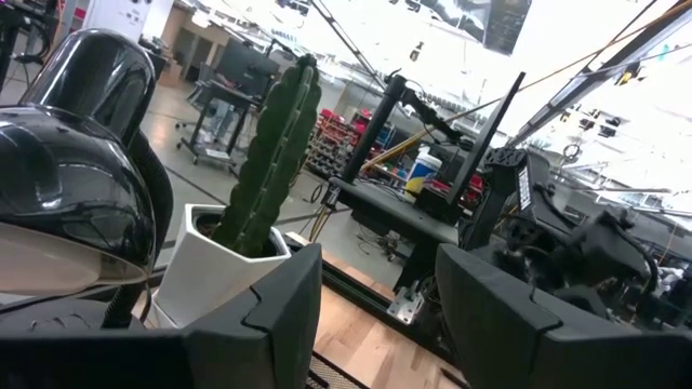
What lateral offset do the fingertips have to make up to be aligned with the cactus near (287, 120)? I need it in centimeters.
Approximately 7.9 cm to the left.

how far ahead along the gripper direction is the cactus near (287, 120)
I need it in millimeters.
Roughly 294 mm.

